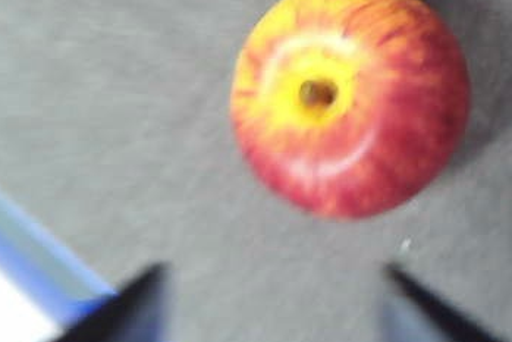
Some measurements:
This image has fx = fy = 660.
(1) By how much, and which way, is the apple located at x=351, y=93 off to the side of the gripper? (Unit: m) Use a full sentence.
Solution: To be in line with the apple located at x=351, y=93, the fingertips should slide 0.021 meters right.
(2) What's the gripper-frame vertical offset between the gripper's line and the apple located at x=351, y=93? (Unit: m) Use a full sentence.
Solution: In tool coordinates, the vertical delta from the gripper's pointing axis to the apple located at x=351, y=93 is 0.019 meters up.
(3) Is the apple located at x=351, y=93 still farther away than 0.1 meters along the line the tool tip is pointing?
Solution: No.
